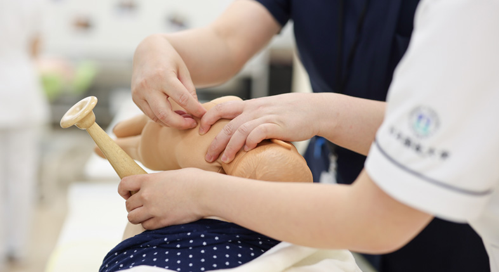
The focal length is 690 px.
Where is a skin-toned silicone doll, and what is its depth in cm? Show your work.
Position in the image: (196, 146)
Endpoints: (114, 132), (308, 168)
Size in pixels = √((308 − 114)² + (168 − 132)²) = 197 px
Actual size ≈ 26.0 cm
Depth = focal length × actual size / size in pixels = 690 × 26.0 / 197 = 91.1 cm
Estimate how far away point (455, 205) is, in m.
0.65
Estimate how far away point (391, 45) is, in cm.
103.5
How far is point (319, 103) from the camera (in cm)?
84.9
